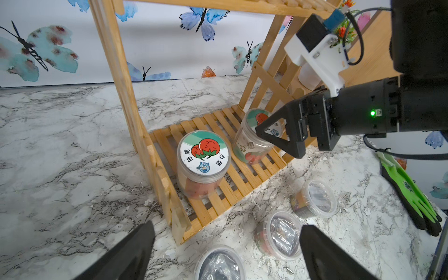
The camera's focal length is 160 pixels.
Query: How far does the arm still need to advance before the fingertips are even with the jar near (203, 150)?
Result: 0.147 m forward.
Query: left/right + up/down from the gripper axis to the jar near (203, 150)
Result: Go 0.035 m to the left and 0.030 m down.
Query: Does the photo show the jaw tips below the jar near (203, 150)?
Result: Yes.
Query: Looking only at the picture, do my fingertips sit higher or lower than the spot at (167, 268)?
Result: The fingertips are higher in the picture.
